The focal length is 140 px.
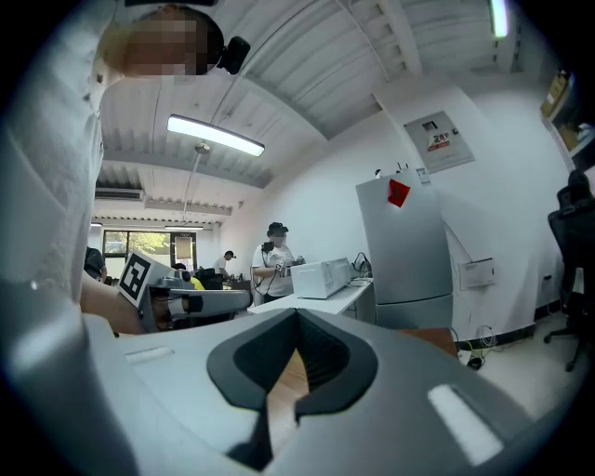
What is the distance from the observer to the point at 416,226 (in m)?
0.720

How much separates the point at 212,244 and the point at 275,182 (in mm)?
3796

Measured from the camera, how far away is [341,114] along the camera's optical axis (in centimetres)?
157.4

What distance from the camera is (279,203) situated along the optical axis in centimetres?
258.6

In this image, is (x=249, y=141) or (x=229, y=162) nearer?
(x=249, y=141)

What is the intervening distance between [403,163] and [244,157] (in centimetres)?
239.5

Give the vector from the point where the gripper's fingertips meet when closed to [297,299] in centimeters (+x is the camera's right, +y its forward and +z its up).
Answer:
(0.3, 91.4, -41.8)

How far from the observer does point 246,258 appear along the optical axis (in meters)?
3.378

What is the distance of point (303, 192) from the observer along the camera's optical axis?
7.186ft

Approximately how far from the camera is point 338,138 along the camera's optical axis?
1753mm

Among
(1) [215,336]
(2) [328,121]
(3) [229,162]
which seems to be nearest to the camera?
(1) [215,336]

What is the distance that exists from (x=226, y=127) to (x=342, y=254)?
2355mm

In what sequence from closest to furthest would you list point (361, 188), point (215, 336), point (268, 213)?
point (215, 336) < point (361, 188) < point (268, 213)

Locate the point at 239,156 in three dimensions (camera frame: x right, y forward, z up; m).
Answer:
(-1.042, 2.168, 1.439)

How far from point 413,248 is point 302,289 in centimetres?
81.1

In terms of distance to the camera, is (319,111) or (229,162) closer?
(319,111)

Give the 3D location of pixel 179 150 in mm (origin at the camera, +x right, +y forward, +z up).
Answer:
(-1895, 1624, 1409)

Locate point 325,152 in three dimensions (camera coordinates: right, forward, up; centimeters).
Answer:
(41.2, 190.7, 130.2)

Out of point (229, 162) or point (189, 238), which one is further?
point (189, 238)

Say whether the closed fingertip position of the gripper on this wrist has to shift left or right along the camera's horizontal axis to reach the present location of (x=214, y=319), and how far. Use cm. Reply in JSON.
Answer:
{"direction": "left", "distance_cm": 10.6}

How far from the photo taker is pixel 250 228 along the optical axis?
3294 millimetres

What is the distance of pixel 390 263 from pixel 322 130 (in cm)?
202.9

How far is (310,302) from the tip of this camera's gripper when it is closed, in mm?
894

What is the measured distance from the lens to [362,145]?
1.520 metres

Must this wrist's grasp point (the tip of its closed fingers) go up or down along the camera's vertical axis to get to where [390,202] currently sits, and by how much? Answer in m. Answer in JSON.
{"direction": "up", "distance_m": 0.289}

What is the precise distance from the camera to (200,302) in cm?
14.3

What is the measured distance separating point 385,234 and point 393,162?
1.052 metres
